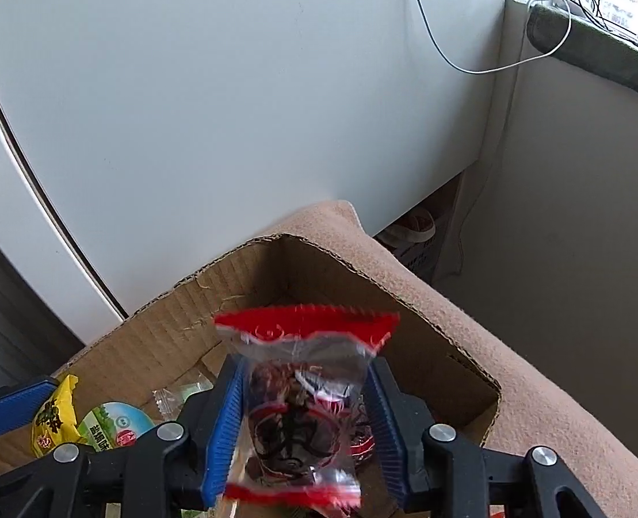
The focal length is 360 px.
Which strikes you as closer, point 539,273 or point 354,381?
point 354,381

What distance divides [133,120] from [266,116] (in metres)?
0.10

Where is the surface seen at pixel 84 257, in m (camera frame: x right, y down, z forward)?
(-0.163, -0.003, 0.209)

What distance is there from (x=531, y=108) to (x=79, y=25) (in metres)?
0.60

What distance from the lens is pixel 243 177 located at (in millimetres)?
275

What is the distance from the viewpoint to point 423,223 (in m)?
0.68

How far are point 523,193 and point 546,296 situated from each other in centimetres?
22.0

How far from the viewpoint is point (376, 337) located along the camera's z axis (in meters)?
0.11

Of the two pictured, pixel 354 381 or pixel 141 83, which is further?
pixel 141 83

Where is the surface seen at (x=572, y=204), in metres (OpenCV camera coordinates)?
(0.431, -0.097, 0.487)

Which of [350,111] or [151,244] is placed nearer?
[151,244]

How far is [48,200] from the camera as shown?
168mm

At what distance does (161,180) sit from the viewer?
22.2 centimetres

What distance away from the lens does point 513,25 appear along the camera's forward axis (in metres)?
0.40

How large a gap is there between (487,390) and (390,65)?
0.31 m

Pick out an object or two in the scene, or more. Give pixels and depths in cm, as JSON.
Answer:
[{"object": "box", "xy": [450, 367], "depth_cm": 16.1}, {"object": "white cabinet", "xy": [214, 85], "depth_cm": 21.0}]

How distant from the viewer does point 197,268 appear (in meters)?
0.29

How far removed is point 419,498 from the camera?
0.204 feet
